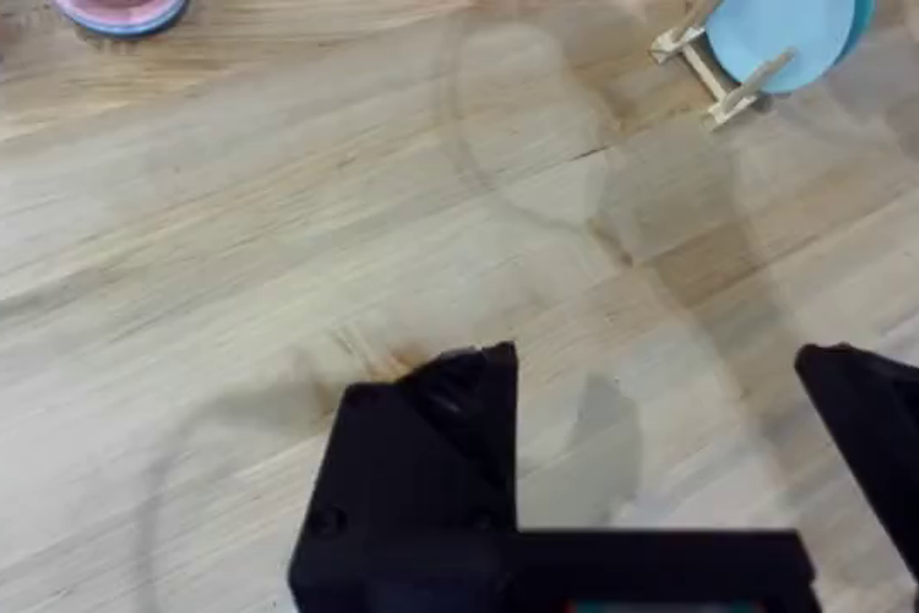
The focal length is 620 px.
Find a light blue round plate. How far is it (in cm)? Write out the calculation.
Pixel: (758, 28)
Edge pixels: (712, 46), (844, 46)
Size in pixels = 844 − 712 = 132 px
True size ≈ 10.1 cm
Distance from the camera = focal length × true size / size in pixels = 620 × 10.1 / 132 = 47.4 cm
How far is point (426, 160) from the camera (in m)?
0.428
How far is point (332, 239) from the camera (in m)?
0.401
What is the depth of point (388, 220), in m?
0.413
